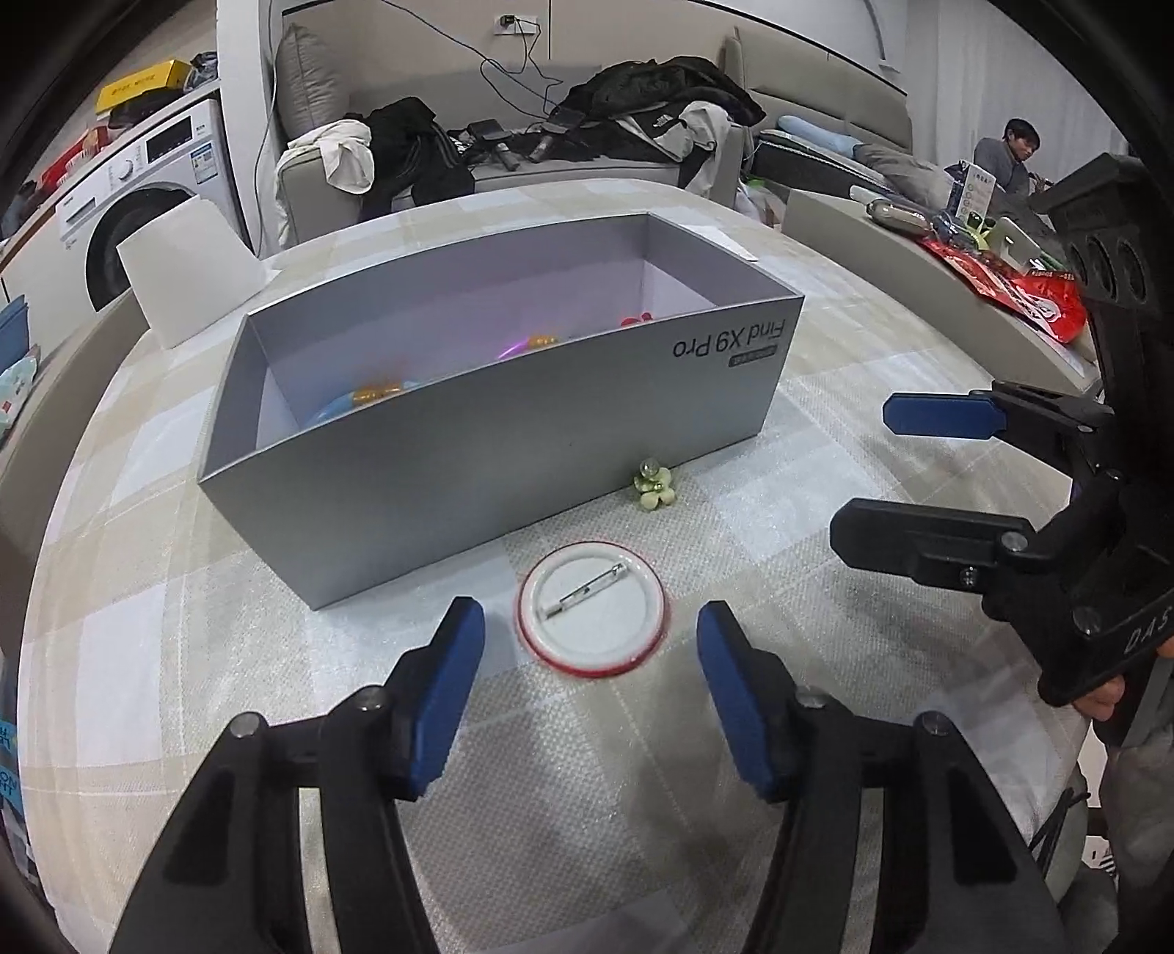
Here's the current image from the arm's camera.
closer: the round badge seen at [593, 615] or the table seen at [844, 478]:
round badge
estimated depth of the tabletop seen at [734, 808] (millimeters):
91
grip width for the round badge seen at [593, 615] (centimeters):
4.3
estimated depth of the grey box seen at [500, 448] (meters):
0.114
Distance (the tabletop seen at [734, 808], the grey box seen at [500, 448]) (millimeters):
111
